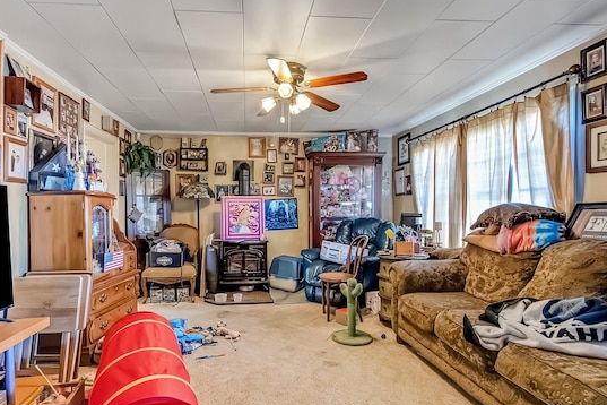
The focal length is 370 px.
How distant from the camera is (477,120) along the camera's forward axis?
391cm

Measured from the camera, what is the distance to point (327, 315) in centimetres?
394

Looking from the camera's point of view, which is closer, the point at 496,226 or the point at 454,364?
the point at 454,364

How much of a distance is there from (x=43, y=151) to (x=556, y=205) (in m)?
4.11

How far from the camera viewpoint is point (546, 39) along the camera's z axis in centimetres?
279

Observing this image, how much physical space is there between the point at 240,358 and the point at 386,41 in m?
2.60

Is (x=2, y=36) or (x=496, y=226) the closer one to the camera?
(x=2, y=36)

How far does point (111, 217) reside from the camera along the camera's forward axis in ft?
10.8

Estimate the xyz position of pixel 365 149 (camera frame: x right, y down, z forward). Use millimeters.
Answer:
(926, -787, 5662)

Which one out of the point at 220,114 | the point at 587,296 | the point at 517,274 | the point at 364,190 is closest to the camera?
the point at 587,296

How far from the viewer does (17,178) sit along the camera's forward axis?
260 centimetres

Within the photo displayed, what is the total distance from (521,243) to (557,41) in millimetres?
1496

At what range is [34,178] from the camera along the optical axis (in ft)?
8.99

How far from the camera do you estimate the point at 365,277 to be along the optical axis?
167 inches

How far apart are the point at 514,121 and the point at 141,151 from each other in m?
4.26

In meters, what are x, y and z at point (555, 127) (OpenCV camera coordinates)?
(1.93, -0.57, 2.98)

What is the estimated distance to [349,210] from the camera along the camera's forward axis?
5721mm

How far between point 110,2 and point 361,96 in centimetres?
254

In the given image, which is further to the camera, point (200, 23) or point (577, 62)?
point (577, 62)

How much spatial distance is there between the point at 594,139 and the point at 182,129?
4.72 meters

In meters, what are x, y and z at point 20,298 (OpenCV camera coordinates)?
(-1.77, 0.60, 2.18)

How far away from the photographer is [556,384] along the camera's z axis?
1.57m

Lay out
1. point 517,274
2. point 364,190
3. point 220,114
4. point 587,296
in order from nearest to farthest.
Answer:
1. point 587,296
2. point 517,274
3. point 220,114
4. point 364,190
